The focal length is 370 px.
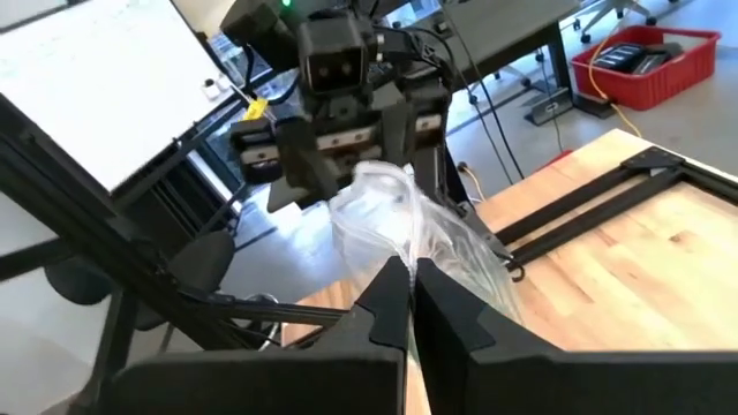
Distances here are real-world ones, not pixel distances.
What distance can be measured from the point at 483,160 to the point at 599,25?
1.649m

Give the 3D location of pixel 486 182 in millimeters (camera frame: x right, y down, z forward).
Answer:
(630, -148, 2137)

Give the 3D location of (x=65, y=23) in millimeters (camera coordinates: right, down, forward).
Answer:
(-1724, -1024, 2046)

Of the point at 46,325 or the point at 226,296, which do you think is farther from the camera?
the point at 46,325

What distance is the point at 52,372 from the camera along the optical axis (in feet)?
6.459

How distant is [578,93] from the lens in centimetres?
229.8

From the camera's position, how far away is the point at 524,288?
1.808 feet

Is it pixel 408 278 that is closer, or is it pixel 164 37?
pixel 408 278

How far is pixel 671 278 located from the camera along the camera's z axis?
0.461 metres

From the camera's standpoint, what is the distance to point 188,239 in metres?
2.610

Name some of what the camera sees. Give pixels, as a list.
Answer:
- bag (392,219)

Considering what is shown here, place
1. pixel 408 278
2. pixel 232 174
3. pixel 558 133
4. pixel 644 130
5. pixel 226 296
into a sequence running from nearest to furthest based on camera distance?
pixel 408 278 < pixel 226 296 < pixel 644 130 < pixel 558 133 < pixel 232 174

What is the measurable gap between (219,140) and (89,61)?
94.6 centimetres

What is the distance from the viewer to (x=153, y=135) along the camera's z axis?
240.6 centimetres

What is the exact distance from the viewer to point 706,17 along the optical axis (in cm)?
236.3

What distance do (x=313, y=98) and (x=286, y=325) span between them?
55.7 centimetres

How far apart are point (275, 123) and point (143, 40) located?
2640mm

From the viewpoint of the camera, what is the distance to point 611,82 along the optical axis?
2020 millimetres
